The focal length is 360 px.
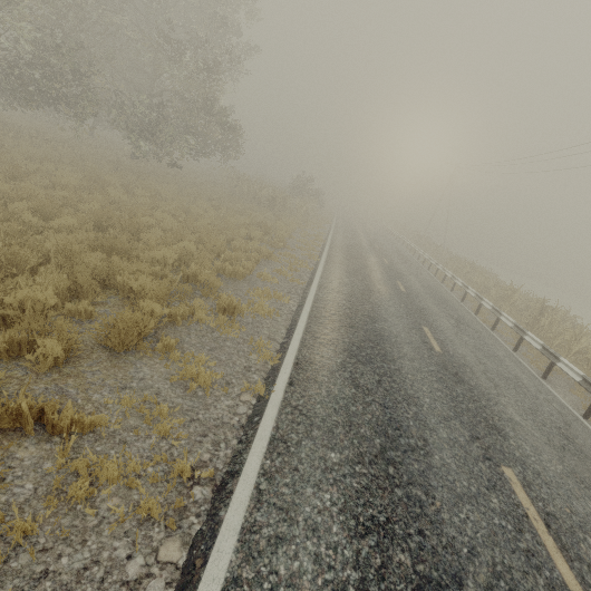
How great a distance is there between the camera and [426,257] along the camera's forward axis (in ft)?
87.5

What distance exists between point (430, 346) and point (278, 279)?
16.5 ft

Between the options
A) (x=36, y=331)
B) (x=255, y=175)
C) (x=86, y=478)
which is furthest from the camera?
(x=255, y=175)

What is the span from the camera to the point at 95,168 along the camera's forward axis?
1636 cm

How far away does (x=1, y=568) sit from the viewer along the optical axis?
2718 mm

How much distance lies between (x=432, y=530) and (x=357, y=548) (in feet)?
3.23

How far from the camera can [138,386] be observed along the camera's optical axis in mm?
4893

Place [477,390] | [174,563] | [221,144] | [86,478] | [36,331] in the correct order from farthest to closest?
1. [221,144]
2. [477,390]
3. [36,331]
4. [86,478]
5. [174,563]

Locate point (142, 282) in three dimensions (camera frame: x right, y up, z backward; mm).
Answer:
(-2827, 245, -6817)

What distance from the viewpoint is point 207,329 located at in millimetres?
6924

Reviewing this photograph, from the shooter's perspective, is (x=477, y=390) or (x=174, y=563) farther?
(x=477, y=390)

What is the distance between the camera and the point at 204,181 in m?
28.2

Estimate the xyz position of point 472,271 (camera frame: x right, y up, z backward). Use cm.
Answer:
(1254, 170, -2447)

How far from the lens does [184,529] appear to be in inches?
130

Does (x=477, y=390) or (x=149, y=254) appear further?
(x=149, y=254)

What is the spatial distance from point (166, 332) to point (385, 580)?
476cm

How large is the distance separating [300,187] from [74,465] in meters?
35.0

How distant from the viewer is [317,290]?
11109 mm

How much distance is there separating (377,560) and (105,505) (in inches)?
99.8

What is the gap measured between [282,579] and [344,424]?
92.0 inches

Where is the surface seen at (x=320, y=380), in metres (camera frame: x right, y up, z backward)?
(0.45, -1.45, -6.09)

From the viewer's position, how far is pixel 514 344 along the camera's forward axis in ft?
43.8

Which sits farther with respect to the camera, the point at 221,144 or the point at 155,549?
the point at 221,144
